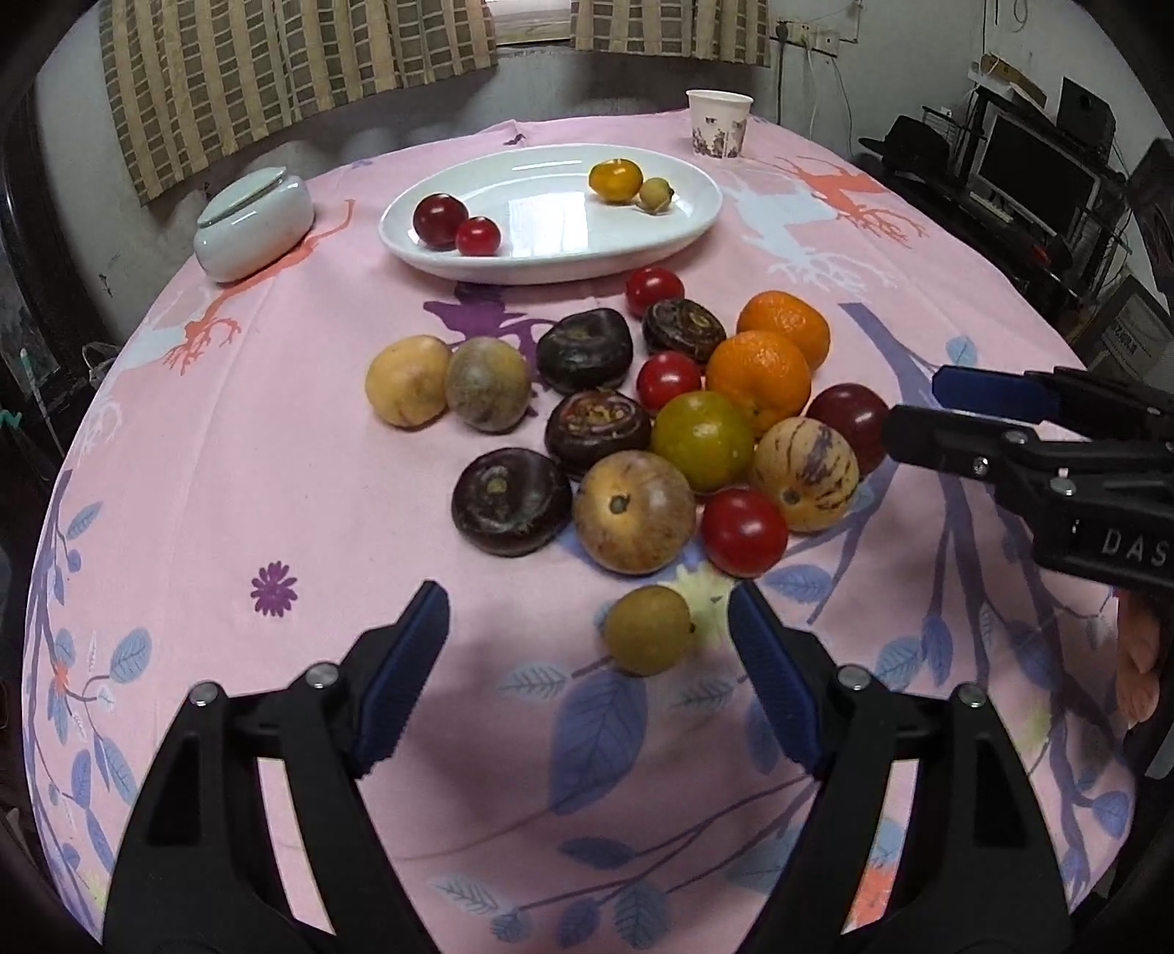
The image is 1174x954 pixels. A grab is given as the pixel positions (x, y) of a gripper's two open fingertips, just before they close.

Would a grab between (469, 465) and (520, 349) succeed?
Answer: Yes

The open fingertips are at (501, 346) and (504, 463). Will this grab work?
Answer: Yes

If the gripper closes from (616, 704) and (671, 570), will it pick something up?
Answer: No

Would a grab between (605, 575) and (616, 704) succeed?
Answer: No

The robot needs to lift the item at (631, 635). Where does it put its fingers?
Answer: [[577, 605], [715, 662]]

